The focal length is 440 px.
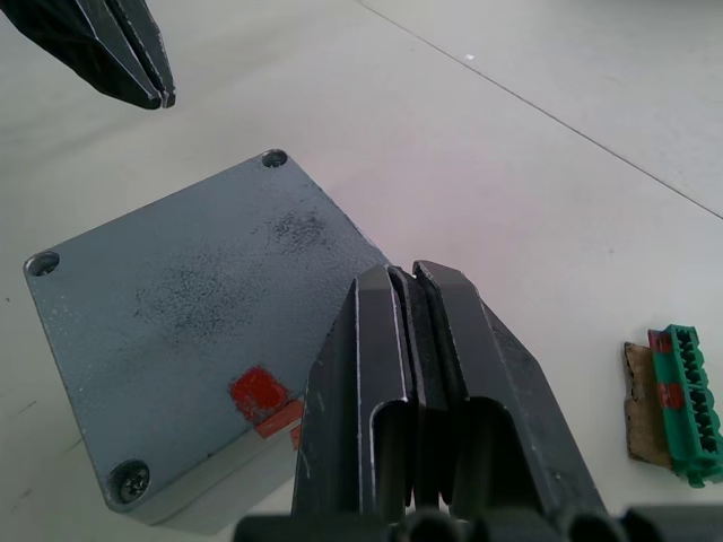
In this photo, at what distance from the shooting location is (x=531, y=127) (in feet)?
0.79

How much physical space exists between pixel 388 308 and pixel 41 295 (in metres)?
0.09

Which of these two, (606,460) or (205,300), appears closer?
(205,300)

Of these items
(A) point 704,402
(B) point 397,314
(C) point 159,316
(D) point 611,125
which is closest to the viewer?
(B) point 397,314

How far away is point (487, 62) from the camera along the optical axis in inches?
11.15

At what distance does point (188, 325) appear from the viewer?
3.94 inches

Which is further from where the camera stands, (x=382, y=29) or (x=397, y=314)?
(x=382, y=29)

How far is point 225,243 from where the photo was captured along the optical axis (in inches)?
4.50

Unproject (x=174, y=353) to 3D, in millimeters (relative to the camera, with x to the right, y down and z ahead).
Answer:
(-41, 19, 96)

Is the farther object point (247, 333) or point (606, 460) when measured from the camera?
point (606, 460)

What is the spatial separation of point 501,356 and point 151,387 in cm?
7.1

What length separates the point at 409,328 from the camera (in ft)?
0.23

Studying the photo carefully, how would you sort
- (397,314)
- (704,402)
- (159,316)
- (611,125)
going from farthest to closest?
(611,125) → (704,402) → (159,316) → (397,314)

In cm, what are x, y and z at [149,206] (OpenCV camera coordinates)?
(-5.8, -1.7, 12.0)

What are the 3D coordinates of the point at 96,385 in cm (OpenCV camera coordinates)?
(-5.5, 2.5, 9.1)

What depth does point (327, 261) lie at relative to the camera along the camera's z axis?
111 millimetres

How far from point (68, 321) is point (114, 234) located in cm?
2.6

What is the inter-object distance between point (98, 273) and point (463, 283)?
0.09 m

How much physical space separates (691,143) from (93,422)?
292 millimetres

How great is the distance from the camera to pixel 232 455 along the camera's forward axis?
9.1 cm

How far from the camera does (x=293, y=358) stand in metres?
0.10

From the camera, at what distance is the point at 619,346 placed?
16.5 cm
